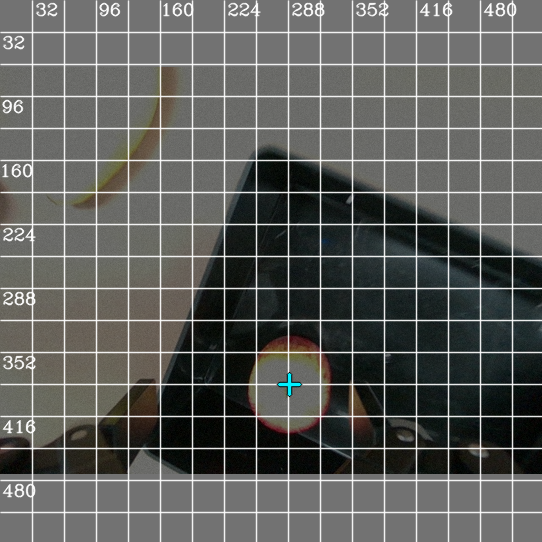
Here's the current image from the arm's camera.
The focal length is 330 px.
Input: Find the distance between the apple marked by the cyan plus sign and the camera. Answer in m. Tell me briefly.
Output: 0.257 metres, roughly.
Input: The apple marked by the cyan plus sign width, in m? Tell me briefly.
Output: Approximately 0.067 metres.
